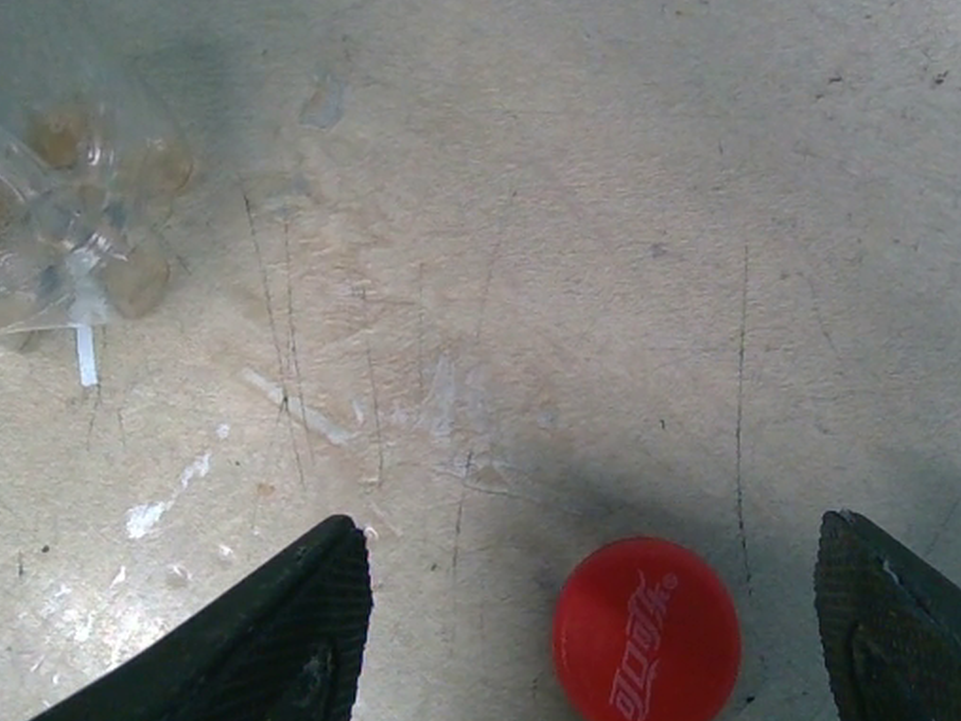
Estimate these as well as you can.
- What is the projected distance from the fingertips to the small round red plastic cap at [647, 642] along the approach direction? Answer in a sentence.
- Ignoring sideways offset, the small round red plastic cap at [647, 642] is ahead of the fingertips along the gripper's pointing direction by 0.3in.
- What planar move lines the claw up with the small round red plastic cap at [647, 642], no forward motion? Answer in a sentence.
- The planar move that aligns the end effector with the small round red plastic cap at [647, 642] is 0.3in right and 1.0in down.
